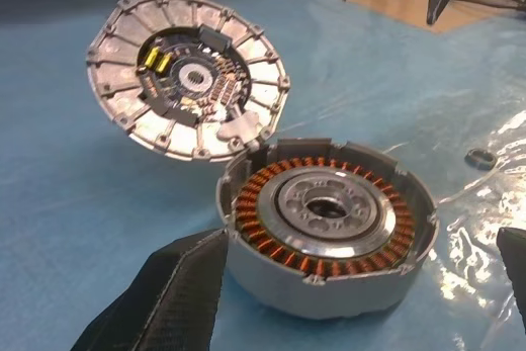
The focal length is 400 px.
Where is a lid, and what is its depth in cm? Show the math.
Position in the image: (190, 78)
Edges: (99, 32), (276, 123)
Size in the image = √((276 − 99)² + (123 − 32)²) = 199 px
Actual size ≈ 9.0 cm
Distance from the camera = focal length × actual size / size in the image = 400 × 9.0 / 199 = 18.1 cm
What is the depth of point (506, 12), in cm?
75.9
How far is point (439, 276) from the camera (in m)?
0.208
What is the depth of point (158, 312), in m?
0.064
